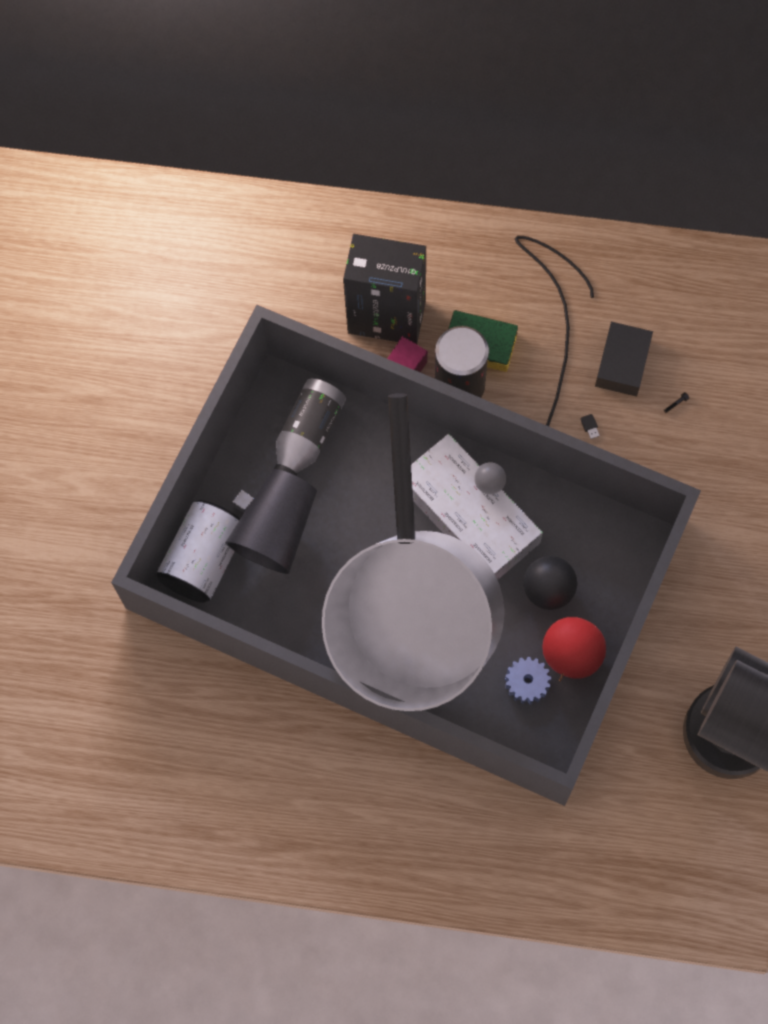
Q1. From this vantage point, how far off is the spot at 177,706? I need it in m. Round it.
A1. 2.3 meters

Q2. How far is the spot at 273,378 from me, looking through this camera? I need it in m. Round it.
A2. 2.5 meters

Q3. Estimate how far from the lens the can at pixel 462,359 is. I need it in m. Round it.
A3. 2.3 meters

